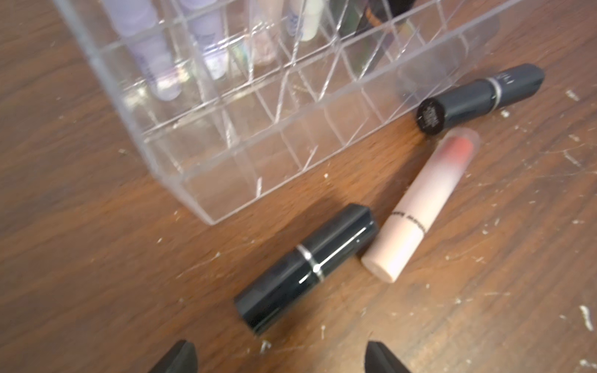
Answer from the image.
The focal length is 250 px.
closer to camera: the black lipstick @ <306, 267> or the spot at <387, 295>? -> The nearer one is the black lipstick @ <306, 267>.
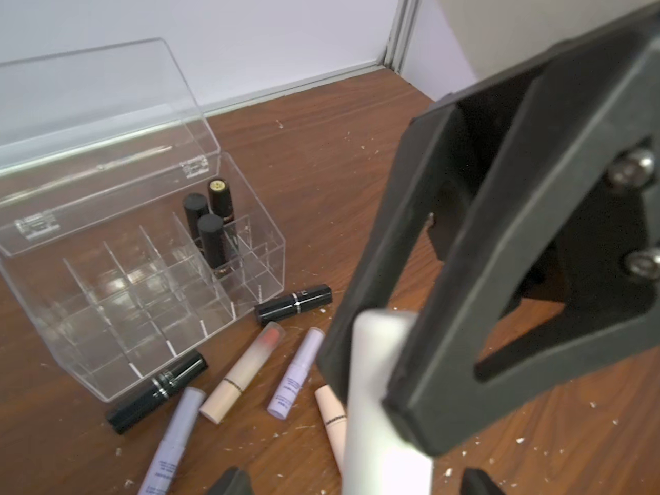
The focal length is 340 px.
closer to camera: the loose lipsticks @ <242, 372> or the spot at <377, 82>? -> The nearer one is the loose lipsticks @ <242, 372>.
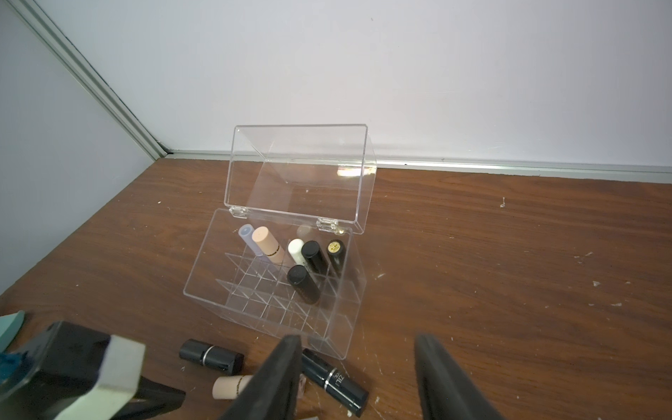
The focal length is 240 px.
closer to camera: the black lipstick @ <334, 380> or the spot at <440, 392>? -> The nearer one is the spot at <440, 392>.
